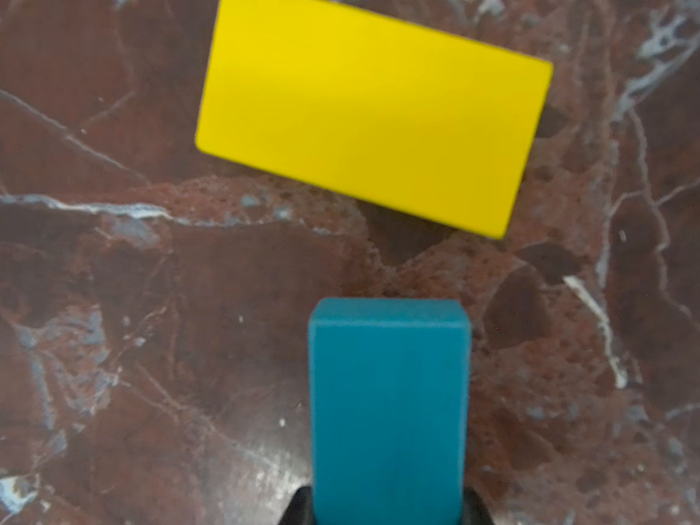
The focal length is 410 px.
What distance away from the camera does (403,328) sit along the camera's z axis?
0.238ft

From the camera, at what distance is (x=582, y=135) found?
3.23 inches

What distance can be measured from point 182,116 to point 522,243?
3.14 inches

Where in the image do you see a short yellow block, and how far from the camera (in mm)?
(372, 103), 73 mm

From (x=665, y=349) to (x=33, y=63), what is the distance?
154 millimetres

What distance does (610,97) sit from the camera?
8.0 centimetres

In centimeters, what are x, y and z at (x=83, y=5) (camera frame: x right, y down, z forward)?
(-5.8, -5.3, 9.7)

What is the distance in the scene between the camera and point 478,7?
82 millimetres

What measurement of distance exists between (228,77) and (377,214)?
38 mm

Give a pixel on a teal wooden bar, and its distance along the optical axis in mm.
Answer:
(386,408), 75 mm

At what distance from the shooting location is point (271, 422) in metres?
0.102

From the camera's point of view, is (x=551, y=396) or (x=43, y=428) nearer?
(x=551, y=396)

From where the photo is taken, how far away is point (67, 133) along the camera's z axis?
0.101m

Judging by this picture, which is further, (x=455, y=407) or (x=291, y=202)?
(x=291, y=202)

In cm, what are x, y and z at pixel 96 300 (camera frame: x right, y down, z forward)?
(-6.1, 0.9, 10.6)

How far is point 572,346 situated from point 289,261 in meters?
0.066

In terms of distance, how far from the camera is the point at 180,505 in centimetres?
11.0

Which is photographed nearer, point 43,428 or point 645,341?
point 645,341

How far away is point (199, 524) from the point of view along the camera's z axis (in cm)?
10.9
